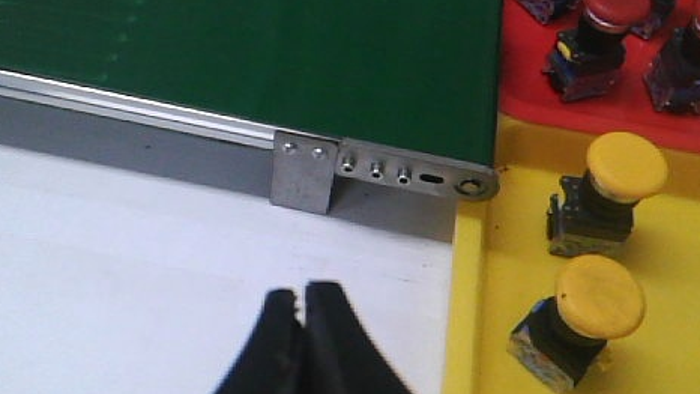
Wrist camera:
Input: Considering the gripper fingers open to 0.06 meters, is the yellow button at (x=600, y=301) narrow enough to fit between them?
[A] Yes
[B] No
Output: A
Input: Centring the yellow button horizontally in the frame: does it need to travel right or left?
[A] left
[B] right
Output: A
